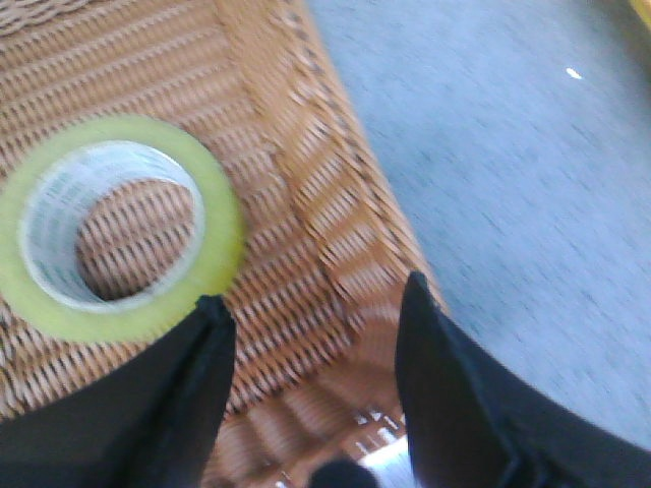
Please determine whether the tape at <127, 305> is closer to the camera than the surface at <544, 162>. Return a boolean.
True
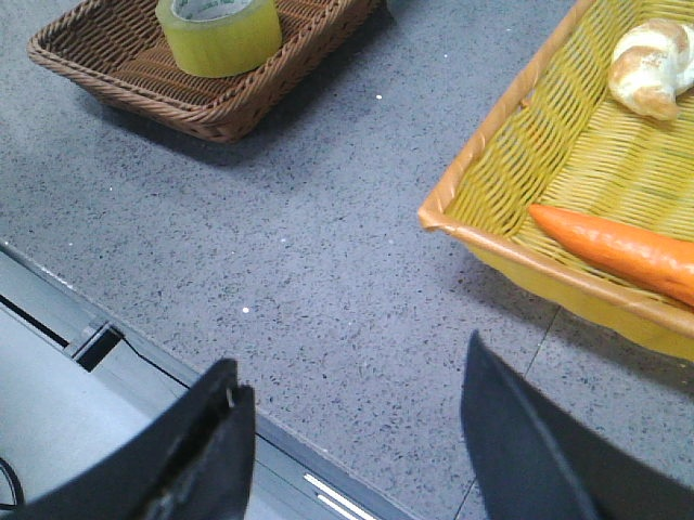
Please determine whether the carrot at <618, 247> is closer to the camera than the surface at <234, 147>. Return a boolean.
True
